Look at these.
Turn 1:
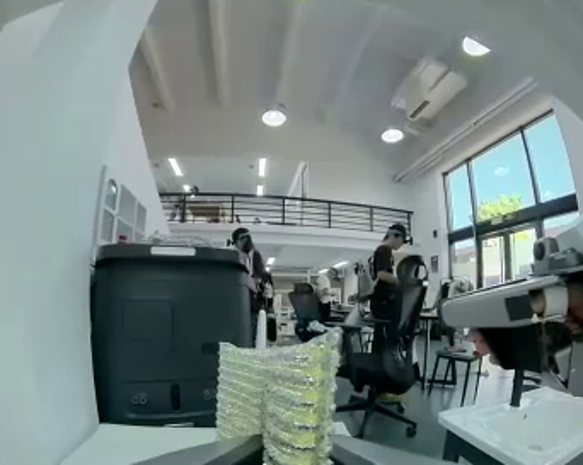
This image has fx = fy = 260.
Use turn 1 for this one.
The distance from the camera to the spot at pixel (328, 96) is 5.68 m.
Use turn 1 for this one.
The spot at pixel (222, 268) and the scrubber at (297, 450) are 0.77 m apart.
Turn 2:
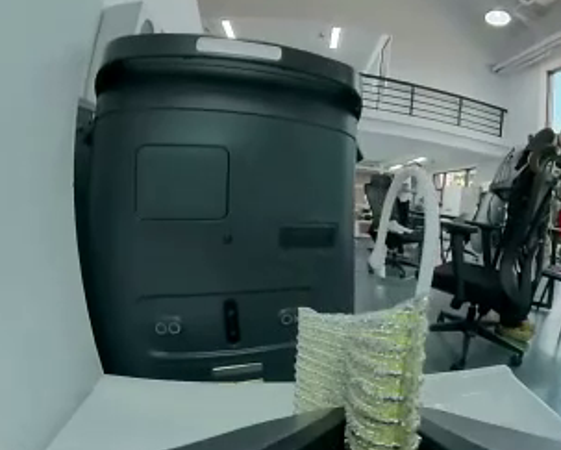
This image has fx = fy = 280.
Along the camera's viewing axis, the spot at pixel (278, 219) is 0.51 m out.
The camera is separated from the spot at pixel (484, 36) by 4.55 m.
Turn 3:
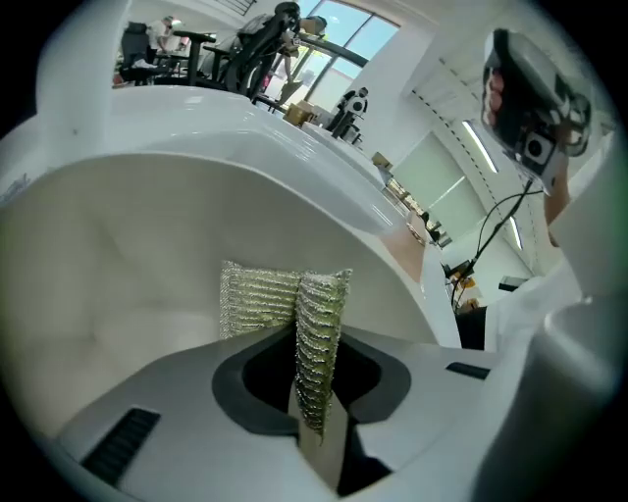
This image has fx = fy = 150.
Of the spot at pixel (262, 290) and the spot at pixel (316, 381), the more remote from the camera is the spot at pixel (262, 290).
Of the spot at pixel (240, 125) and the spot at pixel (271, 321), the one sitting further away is the spot at pixel (240, 125).
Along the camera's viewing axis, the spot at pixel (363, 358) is 0.06 m out.
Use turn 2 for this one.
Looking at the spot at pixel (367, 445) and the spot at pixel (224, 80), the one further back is the spot at pixel (224, 80).
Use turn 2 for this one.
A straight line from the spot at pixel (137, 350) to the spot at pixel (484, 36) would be 7.47 m long.
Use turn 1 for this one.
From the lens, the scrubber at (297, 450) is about 0.07 m away.
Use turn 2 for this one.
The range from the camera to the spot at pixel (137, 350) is 0.49 m.
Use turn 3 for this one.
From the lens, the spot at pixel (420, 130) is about 2.60 m away.
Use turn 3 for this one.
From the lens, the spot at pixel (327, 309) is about 0.08 m away.
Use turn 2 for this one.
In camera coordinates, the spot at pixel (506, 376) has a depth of 0.33 m.
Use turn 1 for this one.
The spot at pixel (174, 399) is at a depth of 0.62 m.
